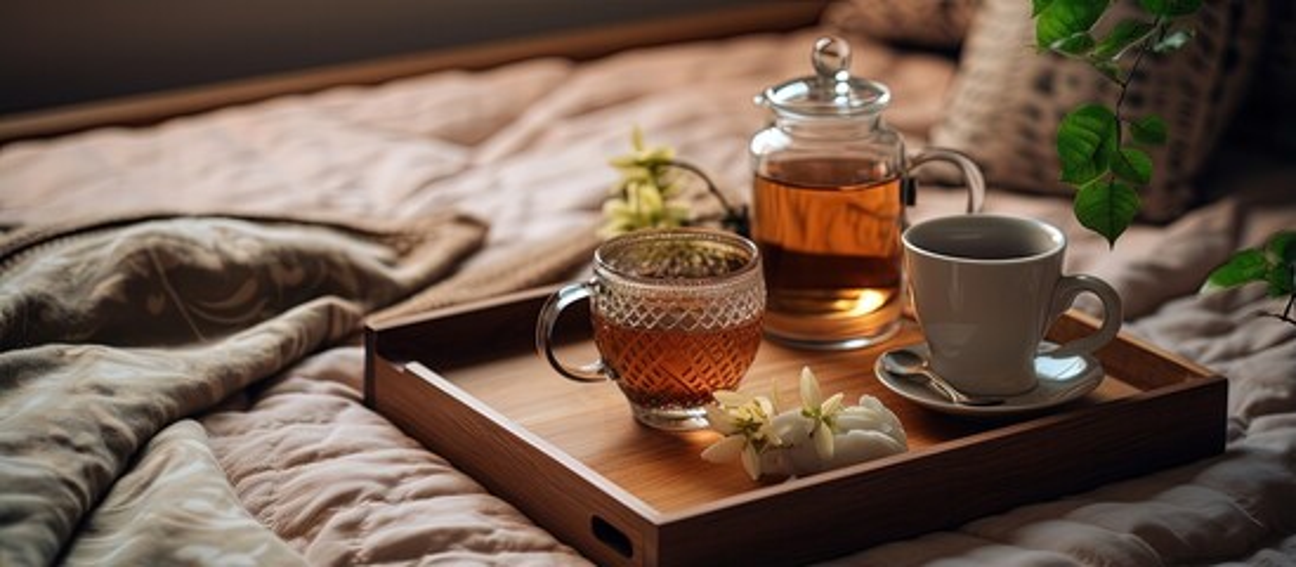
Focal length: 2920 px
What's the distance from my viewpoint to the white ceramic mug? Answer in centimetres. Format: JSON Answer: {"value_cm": 156}
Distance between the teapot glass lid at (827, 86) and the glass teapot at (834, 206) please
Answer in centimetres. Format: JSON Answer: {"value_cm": 7}
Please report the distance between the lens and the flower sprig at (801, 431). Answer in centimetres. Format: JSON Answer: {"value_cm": 151}
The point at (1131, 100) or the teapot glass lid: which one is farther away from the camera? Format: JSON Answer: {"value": "point at (1131, 100)"}
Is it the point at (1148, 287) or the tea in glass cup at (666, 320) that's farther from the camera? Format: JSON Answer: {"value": "point at (1148, 287)"}
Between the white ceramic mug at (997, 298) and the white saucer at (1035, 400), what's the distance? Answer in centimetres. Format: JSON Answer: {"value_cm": 6}
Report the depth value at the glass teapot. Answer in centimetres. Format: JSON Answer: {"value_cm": 170}
